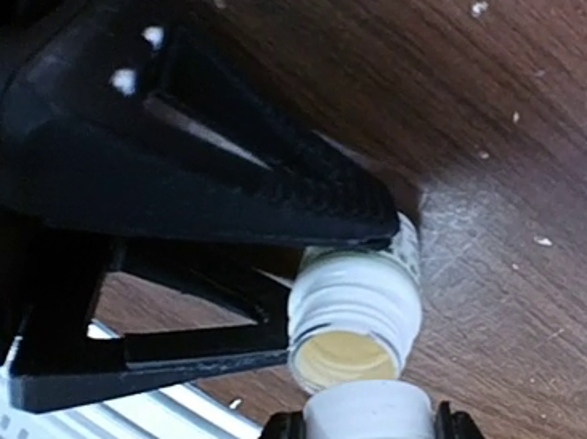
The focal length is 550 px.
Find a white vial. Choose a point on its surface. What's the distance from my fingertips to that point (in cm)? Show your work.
Where the fingertips would meet: pixel (370, 436), depth ≈ 9.2 cm
White vial: pixel (356, 302), depth ≈ 10.5 cm
Ahead = object depth - fingertip depth = 10.5 - 9.2 = 1.3 cm
Right of the fingertips ≈ -0.3 cm
Down from the fingertips ≈ -2.4 cm
Total distance = √(ahead² + right² + down²) = √(1.3² + (-0.3)² + (-2.4)²) = 2.7 cm
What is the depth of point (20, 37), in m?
0.074
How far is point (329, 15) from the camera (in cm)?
12.5
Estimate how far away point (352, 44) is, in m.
0.127
